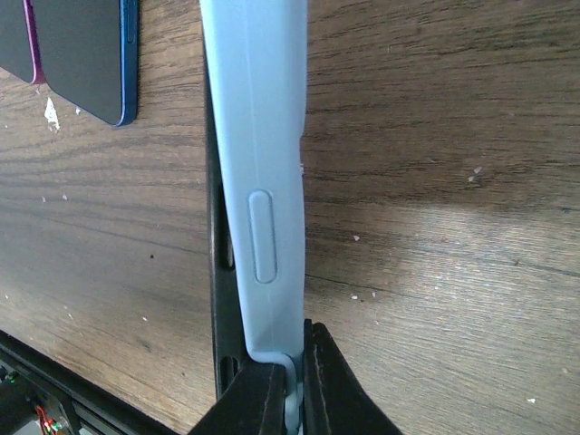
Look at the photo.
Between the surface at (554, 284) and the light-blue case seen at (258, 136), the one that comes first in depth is the light-blue case seen at (258, 136).
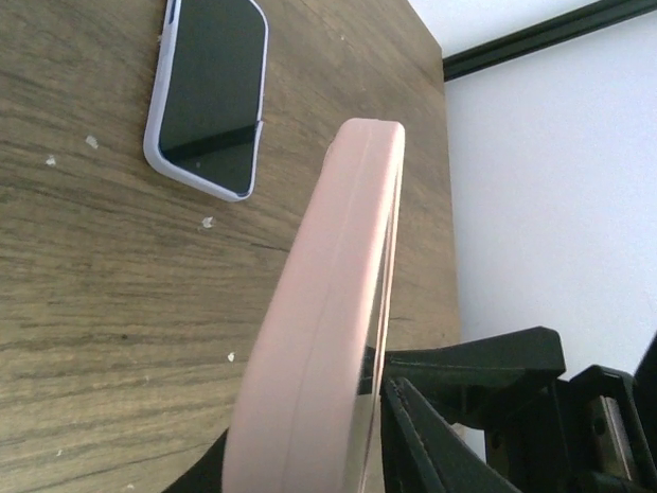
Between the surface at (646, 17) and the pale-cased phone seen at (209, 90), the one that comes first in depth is the pale-cased phone seen at (209, 90).
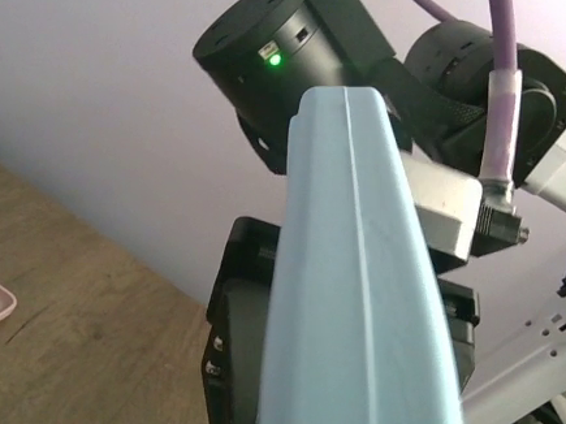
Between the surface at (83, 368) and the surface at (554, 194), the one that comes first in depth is the surface at (554, 194).
